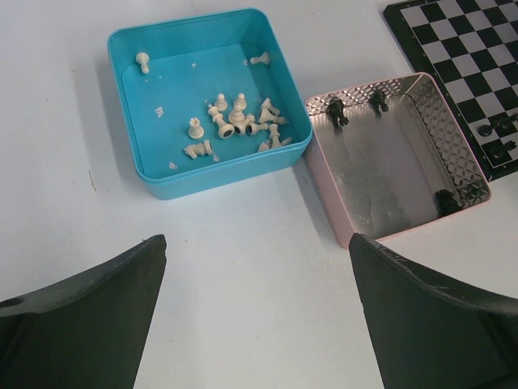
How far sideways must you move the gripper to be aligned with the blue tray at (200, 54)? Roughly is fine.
8 centimeters to the left
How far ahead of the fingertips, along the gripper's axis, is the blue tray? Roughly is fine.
32 centimeters
